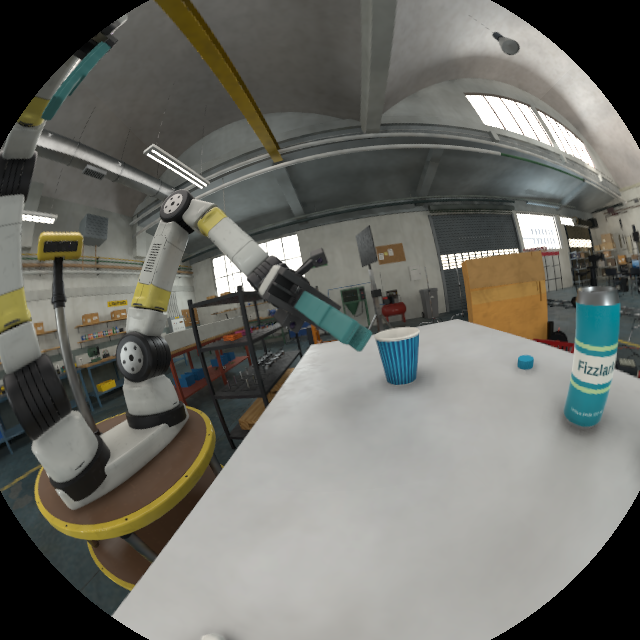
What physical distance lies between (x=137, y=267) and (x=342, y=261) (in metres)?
6.285

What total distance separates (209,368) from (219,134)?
229.48 inches

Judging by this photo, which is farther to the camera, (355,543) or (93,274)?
(93,274)

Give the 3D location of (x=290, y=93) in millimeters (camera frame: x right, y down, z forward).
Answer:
(-642, -4926, 2885)

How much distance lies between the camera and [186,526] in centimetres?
10.9

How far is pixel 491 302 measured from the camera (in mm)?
2553

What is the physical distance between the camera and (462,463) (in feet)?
0.481

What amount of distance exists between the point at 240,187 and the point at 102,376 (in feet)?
18.986

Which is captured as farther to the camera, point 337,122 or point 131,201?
point 131,201

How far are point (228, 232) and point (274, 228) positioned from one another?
6.553 metres

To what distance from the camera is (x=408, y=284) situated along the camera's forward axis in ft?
21.343

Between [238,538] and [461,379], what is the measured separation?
0.379 m

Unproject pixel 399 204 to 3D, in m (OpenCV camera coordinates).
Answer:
(2.422, -3.519, 5.723)

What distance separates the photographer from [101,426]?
1.280ft

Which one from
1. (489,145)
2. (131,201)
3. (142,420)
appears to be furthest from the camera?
(131,201)

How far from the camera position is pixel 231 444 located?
1.599 metres

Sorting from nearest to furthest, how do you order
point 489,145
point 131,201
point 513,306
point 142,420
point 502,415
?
point 502,415 → point 142,420 → point 513,306 → point 489,145 → point 131,201

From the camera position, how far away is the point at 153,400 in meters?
0.368

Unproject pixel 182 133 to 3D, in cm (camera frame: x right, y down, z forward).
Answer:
(-355.2, -481.8, 335.7)

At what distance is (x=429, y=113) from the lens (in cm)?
314.2

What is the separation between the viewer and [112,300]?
3791 millimetres

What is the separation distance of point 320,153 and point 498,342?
17.044 ft

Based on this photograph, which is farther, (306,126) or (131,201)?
(131,201)
